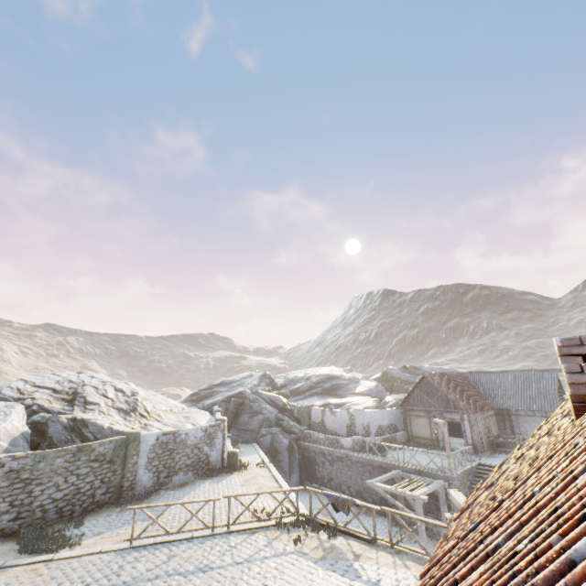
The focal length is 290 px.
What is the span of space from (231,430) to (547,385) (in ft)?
91.8

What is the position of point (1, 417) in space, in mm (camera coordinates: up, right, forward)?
(-6285, -14665, 14734)

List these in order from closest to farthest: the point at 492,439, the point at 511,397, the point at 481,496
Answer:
1. the point at 481,496
2. the point at 492,439
3. the point at 511,397

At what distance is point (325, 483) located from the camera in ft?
79.0

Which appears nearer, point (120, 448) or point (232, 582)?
point (232, 582)

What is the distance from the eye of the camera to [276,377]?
151 feet

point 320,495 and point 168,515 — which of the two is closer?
point 168,515

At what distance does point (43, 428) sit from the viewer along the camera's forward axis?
1616 centimetres

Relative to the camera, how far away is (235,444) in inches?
1060

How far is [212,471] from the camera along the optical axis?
741 inches

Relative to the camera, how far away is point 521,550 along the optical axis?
87.7 inches

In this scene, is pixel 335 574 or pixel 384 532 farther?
pixel 384 532

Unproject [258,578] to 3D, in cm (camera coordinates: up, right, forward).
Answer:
(-869, -105, 893)

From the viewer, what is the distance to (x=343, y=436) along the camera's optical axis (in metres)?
25.3

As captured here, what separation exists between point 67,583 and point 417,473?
18206 millimetres

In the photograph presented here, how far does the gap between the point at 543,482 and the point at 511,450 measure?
26.3 m

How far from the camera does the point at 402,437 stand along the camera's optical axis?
2556cm

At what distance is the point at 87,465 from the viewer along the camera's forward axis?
13.9m

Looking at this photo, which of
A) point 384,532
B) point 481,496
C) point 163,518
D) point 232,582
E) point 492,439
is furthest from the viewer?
point 492,439

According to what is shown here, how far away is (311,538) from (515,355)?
284ft

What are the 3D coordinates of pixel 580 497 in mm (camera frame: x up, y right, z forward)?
(-1481, 2078, 2121)

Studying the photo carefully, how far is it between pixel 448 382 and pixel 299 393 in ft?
61.5

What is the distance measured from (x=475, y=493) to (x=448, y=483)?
14471 millimetres
